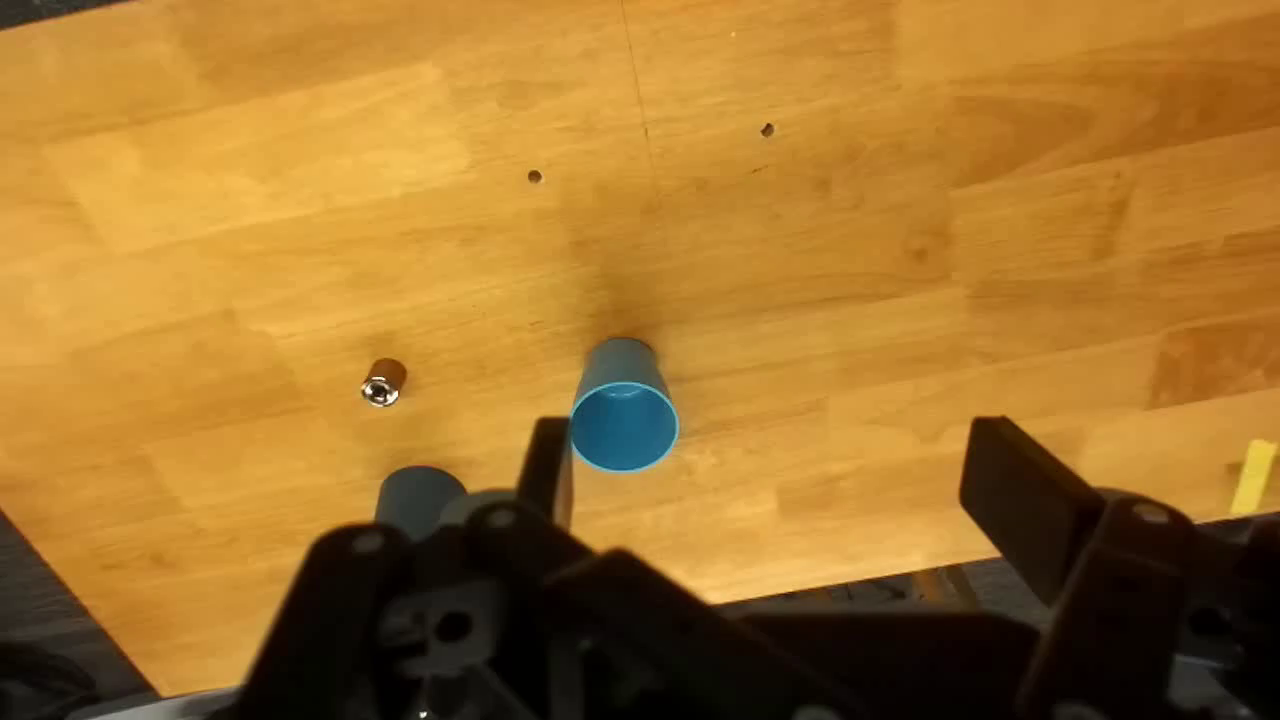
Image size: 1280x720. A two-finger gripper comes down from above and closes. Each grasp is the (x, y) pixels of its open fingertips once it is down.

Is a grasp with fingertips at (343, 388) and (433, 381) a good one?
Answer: Yes

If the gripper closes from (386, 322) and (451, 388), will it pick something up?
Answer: No

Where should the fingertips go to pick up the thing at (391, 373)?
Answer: [[358, 364], [416, 391]]

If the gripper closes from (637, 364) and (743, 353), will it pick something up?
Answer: No

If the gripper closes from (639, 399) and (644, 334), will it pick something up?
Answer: Yes

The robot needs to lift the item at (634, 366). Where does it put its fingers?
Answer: [[560, 377], [681, 366]]

